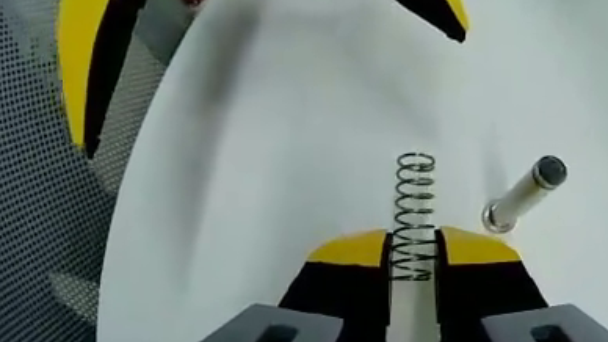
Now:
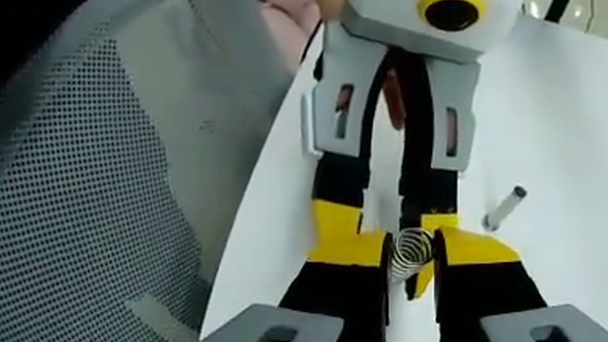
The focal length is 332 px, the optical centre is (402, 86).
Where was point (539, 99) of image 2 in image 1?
out of view
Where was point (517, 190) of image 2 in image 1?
[544, 165]
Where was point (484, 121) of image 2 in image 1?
[479, 31]
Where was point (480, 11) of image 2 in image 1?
moved
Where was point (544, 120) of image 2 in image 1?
[573, 23]
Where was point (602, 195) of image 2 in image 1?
out of view
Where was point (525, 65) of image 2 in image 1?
out of view
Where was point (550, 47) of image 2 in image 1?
out of view
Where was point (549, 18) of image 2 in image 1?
out of view
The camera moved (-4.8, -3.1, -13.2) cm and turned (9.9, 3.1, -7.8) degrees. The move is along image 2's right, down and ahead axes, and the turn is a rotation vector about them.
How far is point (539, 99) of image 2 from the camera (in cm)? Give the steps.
Match in image 1: out of view, so can't triangulate
Estimated depth: about 40.2 cm
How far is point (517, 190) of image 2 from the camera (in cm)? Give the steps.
Match in image 1: (544, 165)
Lens distortion: too large to triangulate
Estimated depth: about 22.4 cm
